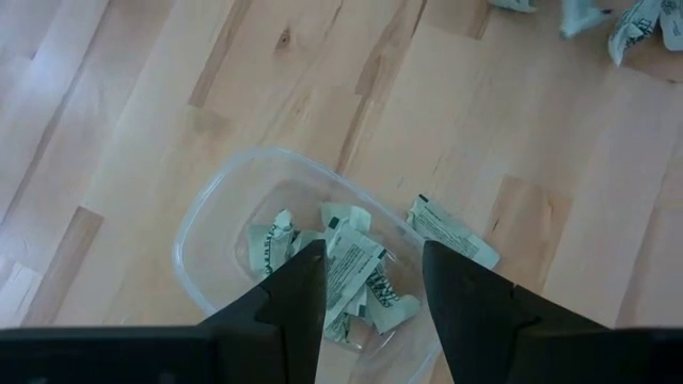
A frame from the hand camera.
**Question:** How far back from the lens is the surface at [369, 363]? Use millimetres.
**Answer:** 209 millimetres.

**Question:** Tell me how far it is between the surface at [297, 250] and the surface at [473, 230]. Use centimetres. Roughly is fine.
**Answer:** 11 centimetres.

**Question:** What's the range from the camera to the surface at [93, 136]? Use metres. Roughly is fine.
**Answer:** 0.25 metres.

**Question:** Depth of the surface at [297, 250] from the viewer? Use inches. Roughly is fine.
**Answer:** 8 inches.

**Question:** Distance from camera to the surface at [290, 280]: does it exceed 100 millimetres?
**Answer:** Nope.

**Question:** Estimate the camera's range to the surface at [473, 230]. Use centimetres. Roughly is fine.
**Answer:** 21 centimetres.

